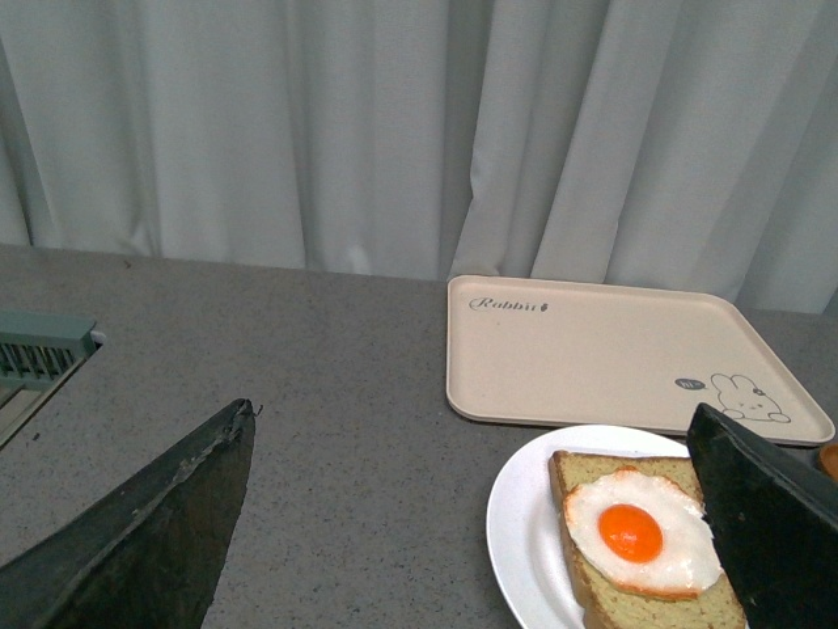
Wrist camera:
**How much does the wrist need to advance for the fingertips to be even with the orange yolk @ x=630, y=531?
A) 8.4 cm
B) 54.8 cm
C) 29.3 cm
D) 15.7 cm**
D) 15.7 cm

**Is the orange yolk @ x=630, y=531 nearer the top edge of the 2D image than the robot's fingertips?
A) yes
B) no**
B) no

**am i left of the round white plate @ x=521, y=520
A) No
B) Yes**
B) Yes

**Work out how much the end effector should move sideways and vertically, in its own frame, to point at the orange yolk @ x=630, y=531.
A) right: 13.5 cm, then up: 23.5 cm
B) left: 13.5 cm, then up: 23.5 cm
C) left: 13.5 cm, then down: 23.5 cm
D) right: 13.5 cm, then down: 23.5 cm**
D) right: 13.5 cm, then down: 23.5 cm

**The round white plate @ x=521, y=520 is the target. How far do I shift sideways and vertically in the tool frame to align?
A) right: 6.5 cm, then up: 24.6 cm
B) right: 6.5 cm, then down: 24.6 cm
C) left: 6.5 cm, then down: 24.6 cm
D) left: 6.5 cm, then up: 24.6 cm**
B) right: 6.5 cm, then down: 24.6 cm

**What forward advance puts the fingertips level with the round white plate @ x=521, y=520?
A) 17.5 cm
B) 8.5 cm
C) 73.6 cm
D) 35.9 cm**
A) 17.5 cm

